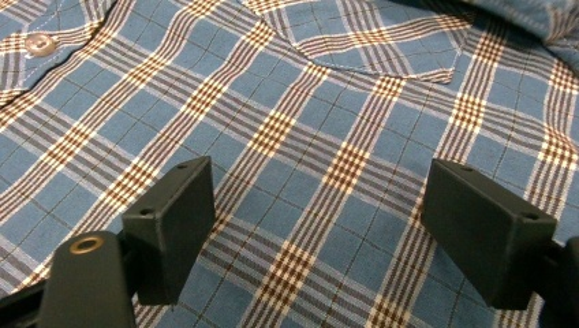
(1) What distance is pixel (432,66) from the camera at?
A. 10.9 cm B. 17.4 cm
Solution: B.
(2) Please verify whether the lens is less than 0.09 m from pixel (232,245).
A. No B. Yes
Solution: A.
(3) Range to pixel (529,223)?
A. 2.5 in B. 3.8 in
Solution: A.
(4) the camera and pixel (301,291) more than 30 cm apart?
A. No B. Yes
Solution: A.
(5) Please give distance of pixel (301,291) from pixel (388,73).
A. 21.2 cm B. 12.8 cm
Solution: B.
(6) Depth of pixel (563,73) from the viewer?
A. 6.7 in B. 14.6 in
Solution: A.
